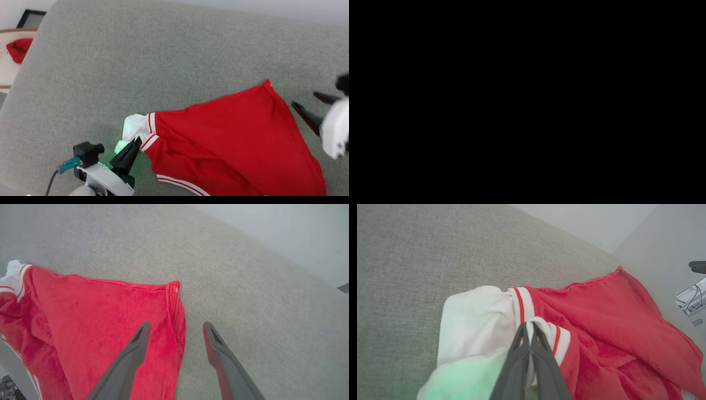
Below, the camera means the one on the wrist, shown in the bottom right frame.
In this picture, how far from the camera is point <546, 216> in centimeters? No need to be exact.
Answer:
57cm.
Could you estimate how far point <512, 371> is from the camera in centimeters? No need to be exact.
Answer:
7cm.
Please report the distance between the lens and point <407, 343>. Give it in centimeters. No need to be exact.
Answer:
10cm.
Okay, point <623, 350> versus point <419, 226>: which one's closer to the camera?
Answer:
Point <419, 226>.
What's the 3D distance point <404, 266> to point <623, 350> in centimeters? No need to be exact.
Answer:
24cm.
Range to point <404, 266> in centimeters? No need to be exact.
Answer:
13cm.
